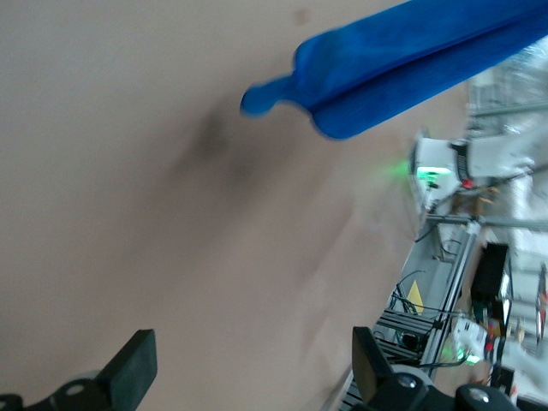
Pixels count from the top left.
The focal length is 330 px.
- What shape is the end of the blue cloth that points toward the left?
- It narrows to a small rounded tab.
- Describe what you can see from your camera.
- A folded blue cloth hangs over a plain light brown surface, with black gripper fingers along the bottom edge. On the right, blurred in the background, are white robot arms with green lights, metal framing and cables.
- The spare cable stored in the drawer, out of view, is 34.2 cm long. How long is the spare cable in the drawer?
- The spare cable is 34.2 cm long.
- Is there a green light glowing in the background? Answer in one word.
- Yes
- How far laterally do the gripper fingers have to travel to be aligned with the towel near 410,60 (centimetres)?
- My estimate is 12.7cm to the right.
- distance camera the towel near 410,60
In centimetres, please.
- About 28.6cm.
